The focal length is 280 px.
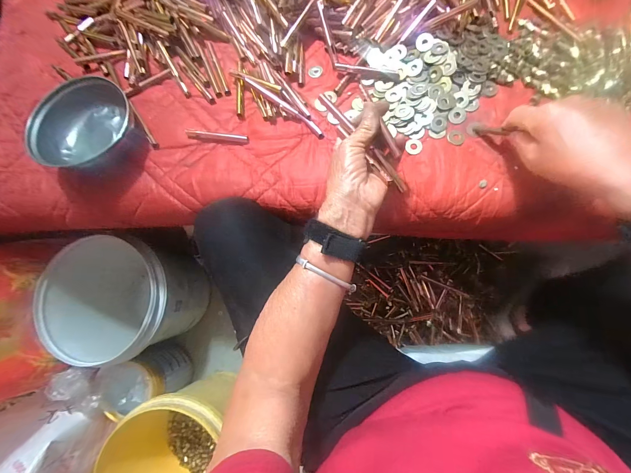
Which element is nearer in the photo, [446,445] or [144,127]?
[446,445]

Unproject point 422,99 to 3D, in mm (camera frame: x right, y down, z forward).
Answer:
(142, -184, 378)

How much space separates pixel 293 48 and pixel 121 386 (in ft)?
2.76

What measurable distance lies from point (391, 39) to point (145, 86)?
14.52 inches

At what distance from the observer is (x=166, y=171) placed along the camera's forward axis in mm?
404

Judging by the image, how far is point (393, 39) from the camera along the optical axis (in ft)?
1.31

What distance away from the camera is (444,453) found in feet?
0.77

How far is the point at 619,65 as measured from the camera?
0.35m

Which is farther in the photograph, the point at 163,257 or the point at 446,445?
the point at 163,257

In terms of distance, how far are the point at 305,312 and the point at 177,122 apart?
0.34m

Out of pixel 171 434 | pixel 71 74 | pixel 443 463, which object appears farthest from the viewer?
pixel 171 434

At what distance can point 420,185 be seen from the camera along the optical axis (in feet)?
1.19

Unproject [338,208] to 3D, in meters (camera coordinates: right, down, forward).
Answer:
(0.023, -0.028, 0.287)

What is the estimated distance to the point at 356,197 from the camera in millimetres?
286

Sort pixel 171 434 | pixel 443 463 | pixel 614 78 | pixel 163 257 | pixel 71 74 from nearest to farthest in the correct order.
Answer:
1. pixel 443 463
2. pixel 614 78
3. pixel 71 74
4. pixel 163 257
5. pixel 171 434

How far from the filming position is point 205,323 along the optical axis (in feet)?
2.81

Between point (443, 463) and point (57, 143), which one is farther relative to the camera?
point (57, 143)

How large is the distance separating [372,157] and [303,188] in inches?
3.99

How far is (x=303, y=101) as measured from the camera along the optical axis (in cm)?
40.1

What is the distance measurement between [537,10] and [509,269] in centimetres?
52.8

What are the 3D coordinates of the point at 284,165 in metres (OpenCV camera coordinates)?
(-0.043, -0.098, 0.389)

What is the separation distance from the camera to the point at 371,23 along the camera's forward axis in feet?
1.32

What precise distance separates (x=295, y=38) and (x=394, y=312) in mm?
549
